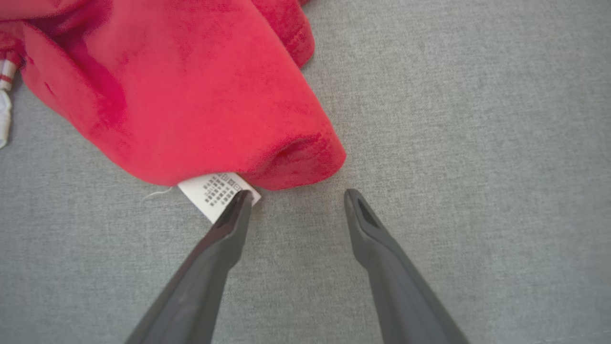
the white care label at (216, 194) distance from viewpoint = 10.7 centimetres
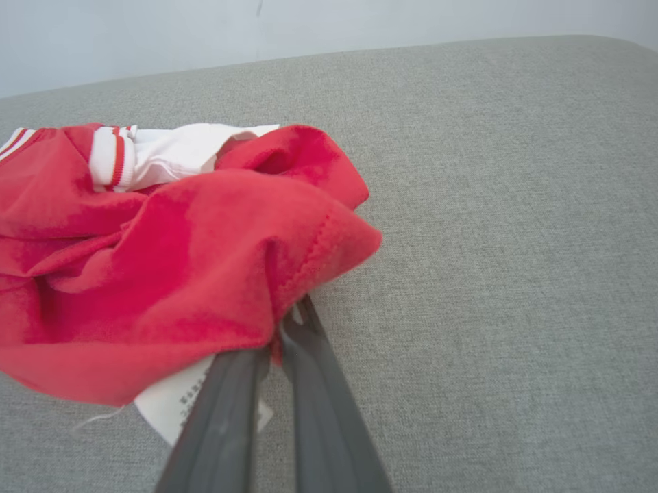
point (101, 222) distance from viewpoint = 12.9 centimetres
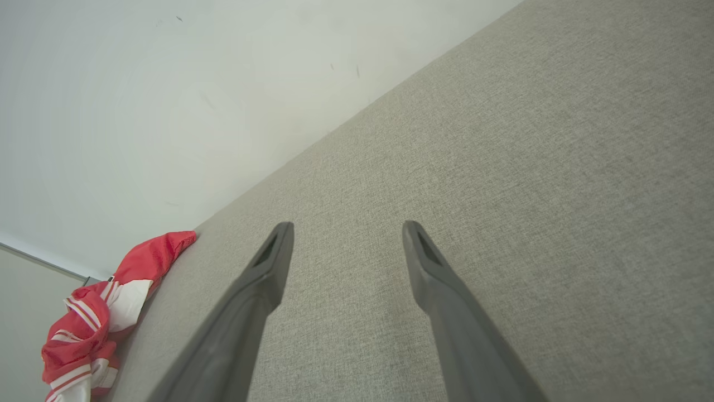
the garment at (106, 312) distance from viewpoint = 36.9 centimetres
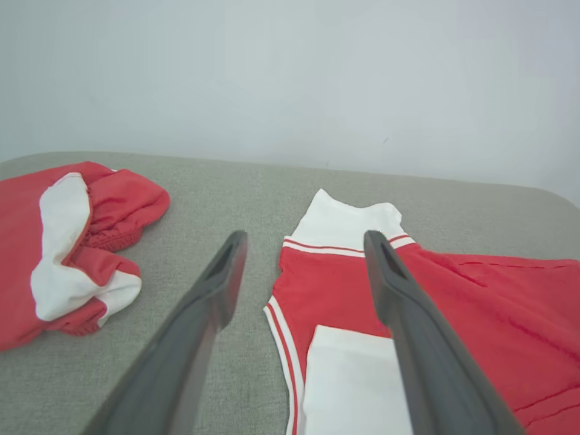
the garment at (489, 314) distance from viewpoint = 29.1 centimetres
